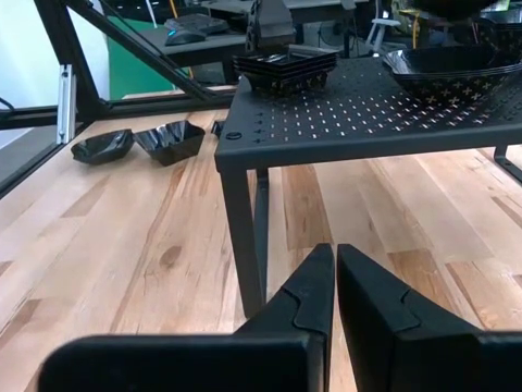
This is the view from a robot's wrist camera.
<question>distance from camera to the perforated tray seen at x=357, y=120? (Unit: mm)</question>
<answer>approx. 220 millimeters</answer>
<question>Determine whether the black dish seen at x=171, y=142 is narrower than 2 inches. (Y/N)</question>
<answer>N</answer>
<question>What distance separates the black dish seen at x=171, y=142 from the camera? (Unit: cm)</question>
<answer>approx. 51.4 centimeters</answer>
